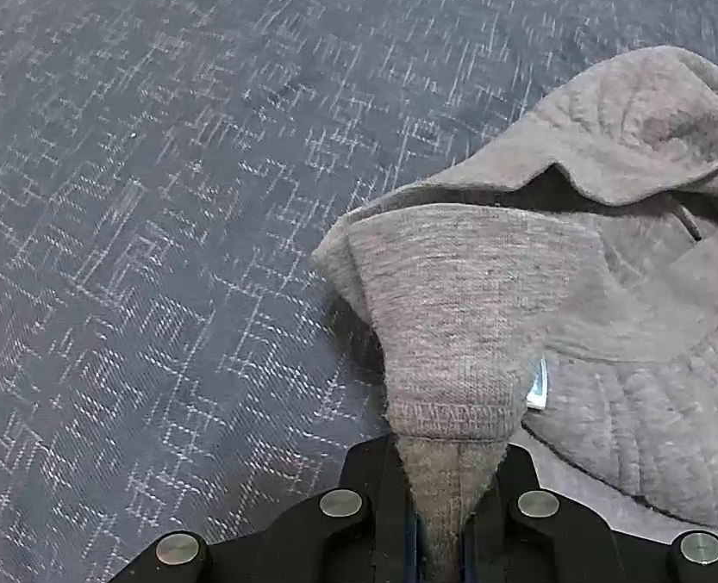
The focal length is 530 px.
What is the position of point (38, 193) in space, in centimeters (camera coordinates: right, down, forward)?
(-13.9, -3.8, 19.3)

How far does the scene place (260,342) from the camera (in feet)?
0.586

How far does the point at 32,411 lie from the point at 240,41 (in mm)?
192

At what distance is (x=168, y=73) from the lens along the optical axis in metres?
0.225

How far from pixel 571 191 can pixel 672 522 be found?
0.426 feet

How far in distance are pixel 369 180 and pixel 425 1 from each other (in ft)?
0.439

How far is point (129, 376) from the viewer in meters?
0.167

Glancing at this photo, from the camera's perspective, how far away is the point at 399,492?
8.5 centimetres

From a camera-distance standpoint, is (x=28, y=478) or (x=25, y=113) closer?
(x=28, y=478)

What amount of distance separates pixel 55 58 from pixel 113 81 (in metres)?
0.047

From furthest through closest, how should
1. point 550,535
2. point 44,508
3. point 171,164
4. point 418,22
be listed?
point 418,22 → point 171,164 → point 44,508 → point 550,535

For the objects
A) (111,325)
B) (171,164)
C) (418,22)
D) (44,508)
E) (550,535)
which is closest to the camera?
(550,535)

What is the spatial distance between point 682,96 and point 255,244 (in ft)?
0.656

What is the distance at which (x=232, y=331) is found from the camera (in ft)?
0.589

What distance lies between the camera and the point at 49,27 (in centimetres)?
23.5

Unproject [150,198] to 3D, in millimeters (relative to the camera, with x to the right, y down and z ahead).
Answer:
(-85, -35, 198)

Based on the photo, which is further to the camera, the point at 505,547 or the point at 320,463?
the point at 320,463

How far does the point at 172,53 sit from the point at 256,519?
8.29 inches

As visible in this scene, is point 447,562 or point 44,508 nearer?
point 447,562

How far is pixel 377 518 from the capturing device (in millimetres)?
80

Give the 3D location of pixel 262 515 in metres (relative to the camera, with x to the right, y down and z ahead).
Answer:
(-0.032, 0.070, 0.152)

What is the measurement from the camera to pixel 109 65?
0.739ft

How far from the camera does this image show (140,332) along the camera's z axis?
0.572ft
